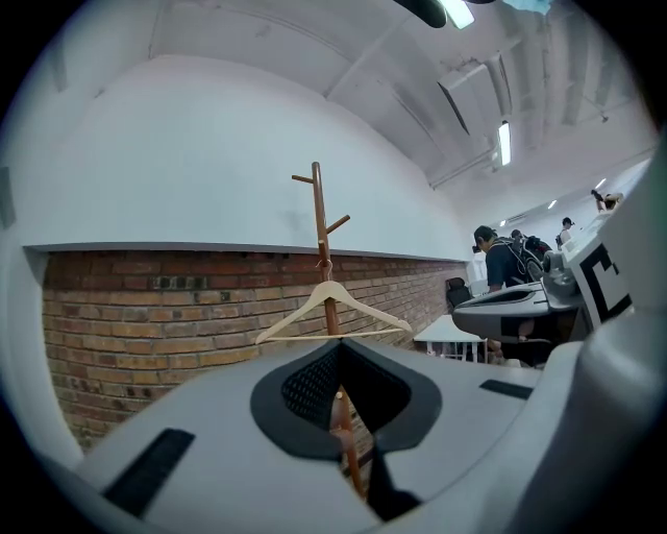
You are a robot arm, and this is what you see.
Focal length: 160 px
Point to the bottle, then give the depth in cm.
I don't see a bottle.
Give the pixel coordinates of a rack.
<321, 224>
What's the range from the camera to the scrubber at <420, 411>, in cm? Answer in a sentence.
This image doesn't seem to have a scrubber in it.
